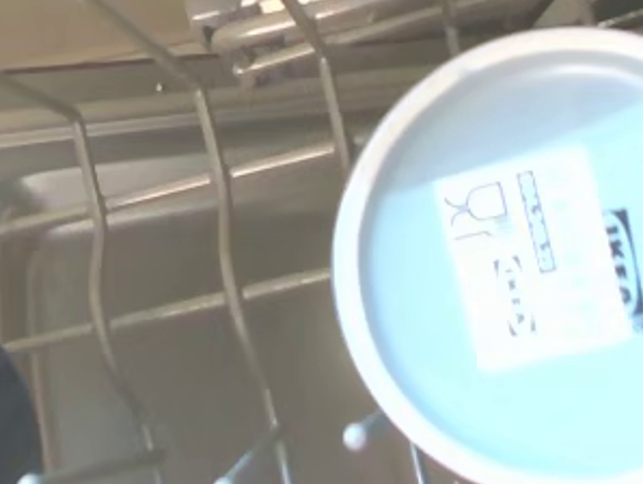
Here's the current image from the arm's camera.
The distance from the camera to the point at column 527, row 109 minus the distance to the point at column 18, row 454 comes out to -85 mm.
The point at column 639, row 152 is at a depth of 211 mm.
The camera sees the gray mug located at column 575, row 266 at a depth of 213 mm.
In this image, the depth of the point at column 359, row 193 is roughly 213 mm.
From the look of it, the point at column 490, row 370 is 213 mm from the camera.
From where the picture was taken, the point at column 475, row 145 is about 214 mm away.
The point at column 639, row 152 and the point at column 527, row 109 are 19 mm apart.
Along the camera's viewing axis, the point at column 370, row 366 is 211 mm out.
